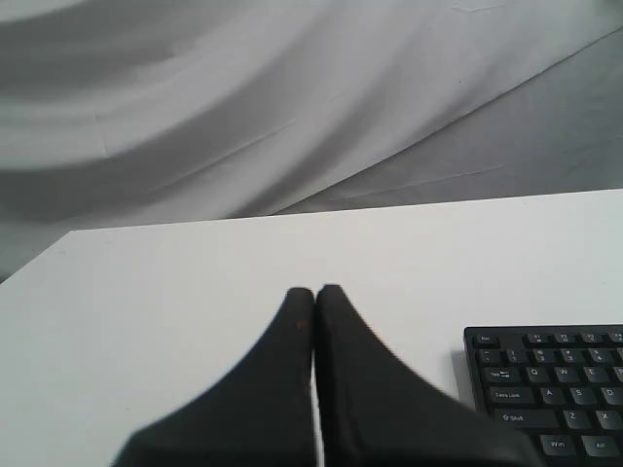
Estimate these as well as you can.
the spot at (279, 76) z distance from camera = 1.033 meters
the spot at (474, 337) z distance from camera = 0.368 meters
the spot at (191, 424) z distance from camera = 0.060 meters
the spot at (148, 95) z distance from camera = 1.039 meters
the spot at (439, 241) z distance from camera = 0.551 meters
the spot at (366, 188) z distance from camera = 1.175 meters
